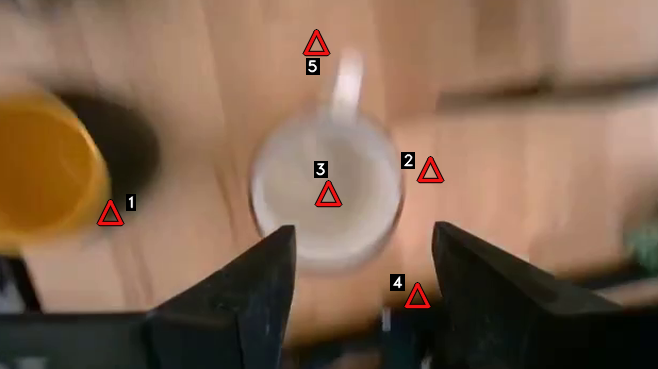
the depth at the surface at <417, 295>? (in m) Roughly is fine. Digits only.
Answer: 0.35
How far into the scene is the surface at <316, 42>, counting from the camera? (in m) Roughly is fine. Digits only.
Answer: 0.29
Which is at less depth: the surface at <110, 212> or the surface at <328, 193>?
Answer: surface at <328, 193>
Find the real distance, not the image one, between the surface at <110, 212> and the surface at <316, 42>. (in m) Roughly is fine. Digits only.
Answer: 0.23
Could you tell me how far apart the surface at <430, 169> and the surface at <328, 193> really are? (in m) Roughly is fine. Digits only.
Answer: 0.16
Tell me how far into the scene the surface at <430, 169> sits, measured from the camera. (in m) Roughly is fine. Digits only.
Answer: 0.33
